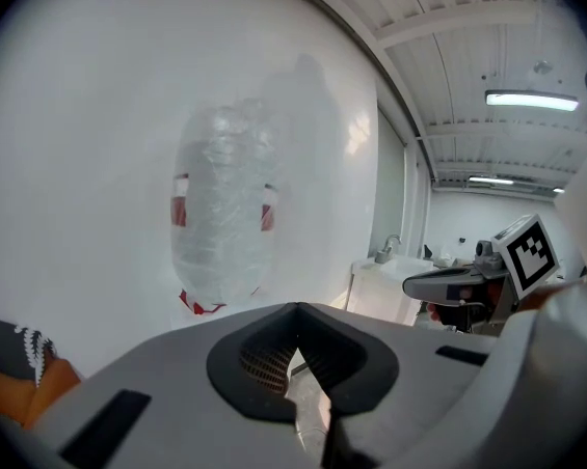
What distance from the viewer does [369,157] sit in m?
1.04

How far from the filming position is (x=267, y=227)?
344 mm

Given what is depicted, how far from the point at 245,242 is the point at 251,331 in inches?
9.80

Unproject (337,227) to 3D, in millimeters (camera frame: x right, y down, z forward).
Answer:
(254, -39, 893)

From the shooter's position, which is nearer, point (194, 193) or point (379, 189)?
point (194, 193)

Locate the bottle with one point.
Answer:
(222, 223)

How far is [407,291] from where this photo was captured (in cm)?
18.1

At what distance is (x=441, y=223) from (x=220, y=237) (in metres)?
5.53

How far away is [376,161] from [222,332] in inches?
56.78

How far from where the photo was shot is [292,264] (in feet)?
2.36

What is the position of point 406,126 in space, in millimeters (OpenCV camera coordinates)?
(1686, -1605, 1722)

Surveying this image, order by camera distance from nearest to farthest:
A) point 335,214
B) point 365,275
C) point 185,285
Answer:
point 185,285, point 335,214, point 365,275

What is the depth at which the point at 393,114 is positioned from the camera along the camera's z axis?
1558 millimetres

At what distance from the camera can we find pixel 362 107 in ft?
3.03

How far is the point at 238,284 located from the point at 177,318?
342 millimetres

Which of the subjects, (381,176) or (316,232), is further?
(381,176)

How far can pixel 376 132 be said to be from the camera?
3.586ft

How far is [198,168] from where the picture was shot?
0.25m
